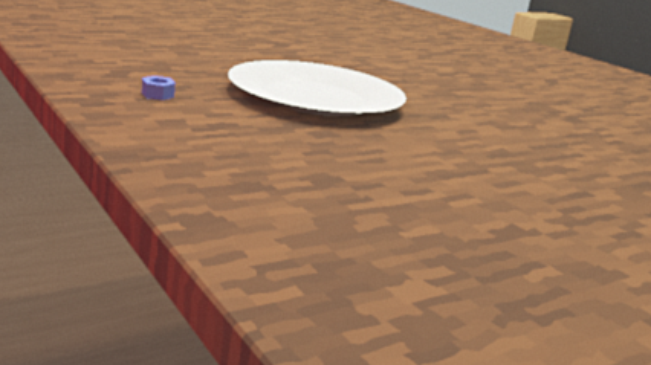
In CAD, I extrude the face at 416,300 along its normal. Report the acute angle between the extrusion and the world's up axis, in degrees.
0 deg

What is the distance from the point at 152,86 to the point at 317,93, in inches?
7 in

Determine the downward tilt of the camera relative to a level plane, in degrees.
22 deg

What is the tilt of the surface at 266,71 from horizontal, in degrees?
16 deg

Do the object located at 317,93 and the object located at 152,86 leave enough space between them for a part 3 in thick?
no

